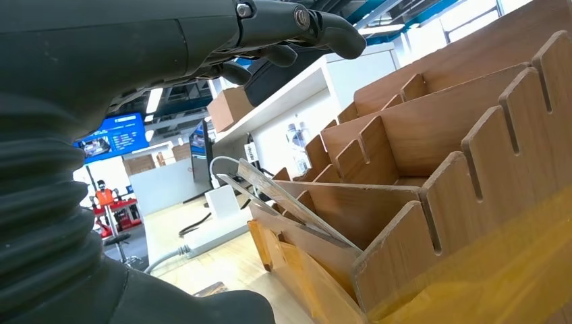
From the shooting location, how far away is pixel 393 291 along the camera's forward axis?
0.309 feet

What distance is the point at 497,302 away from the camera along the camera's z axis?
10.7 cm

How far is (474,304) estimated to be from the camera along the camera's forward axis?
0.104m

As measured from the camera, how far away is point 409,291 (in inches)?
3.78

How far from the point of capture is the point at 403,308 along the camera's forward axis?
0.095 meters

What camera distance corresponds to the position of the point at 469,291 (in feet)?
0.340

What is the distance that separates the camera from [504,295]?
109 mm

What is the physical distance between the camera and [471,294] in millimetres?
104

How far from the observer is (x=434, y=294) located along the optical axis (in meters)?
0.099
